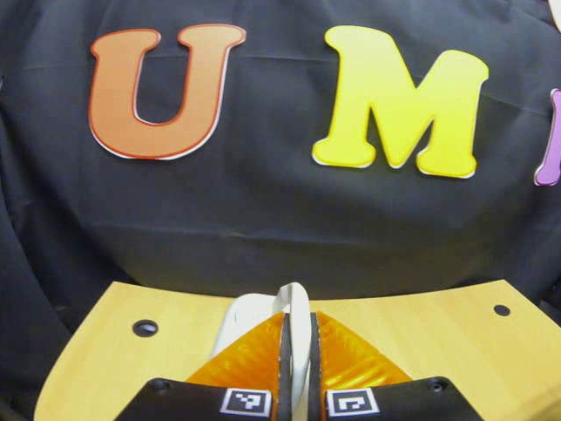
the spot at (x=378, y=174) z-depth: 47.7 centimetres
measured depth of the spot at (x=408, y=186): 48.7 centimetres
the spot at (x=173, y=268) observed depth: 54.0 centimetres
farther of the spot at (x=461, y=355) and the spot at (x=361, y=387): the spot at (x=461, y=355)
